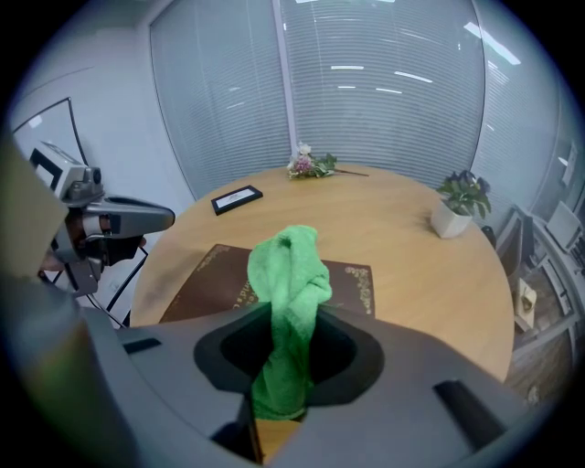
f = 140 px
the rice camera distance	no rice in view
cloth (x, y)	(288,274)
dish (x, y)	not in frame
